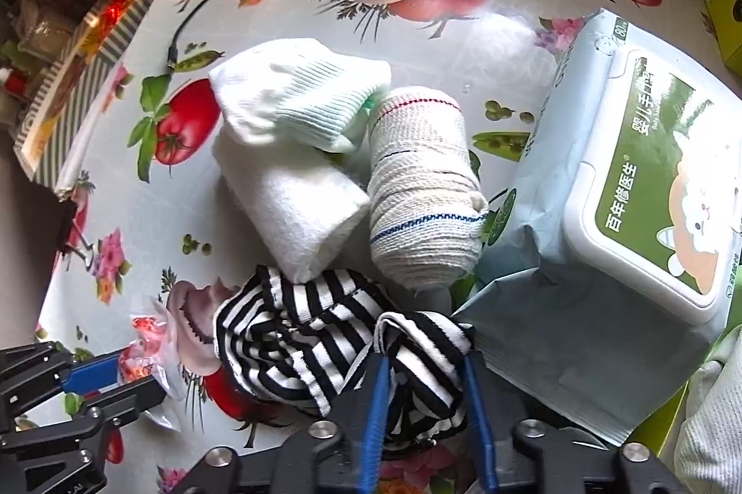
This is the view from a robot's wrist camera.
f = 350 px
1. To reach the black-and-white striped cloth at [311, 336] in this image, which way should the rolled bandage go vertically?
down
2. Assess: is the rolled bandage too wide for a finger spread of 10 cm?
no
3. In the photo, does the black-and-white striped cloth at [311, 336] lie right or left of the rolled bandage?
left
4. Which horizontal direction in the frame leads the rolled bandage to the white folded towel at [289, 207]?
left
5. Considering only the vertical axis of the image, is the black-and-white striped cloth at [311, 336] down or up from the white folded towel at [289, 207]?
down
